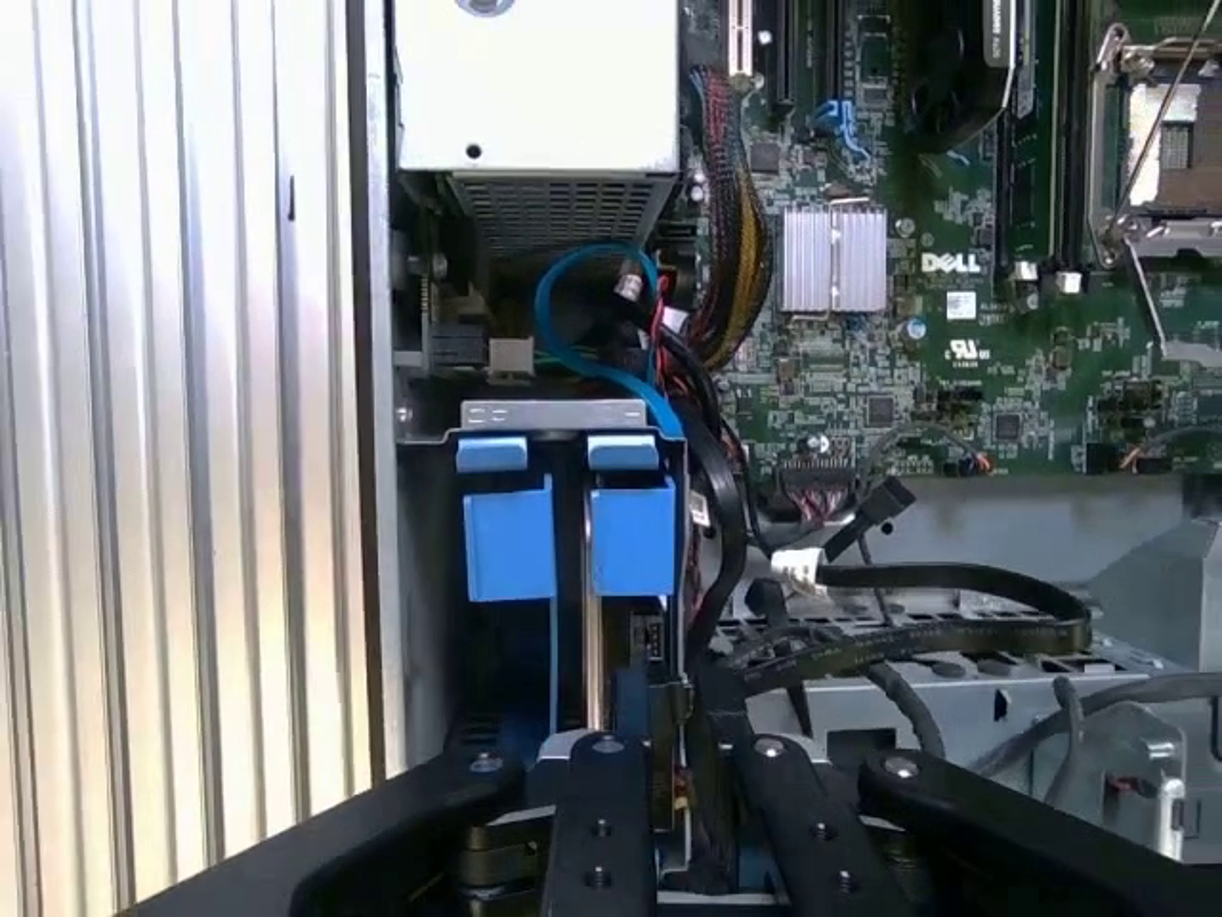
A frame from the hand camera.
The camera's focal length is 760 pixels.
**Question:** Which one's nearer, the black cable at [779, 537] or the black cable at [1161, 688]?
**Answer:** black cable at [1161, 688]

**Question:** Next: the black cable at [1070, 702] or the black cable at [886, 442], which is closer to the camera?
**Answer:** black cable at [1070, 702]

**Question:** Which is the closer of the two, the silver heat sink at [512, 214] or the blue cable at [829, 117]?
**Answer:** silver heat sink

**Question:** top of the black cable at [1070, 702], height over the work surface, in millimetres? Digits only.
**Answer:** 146

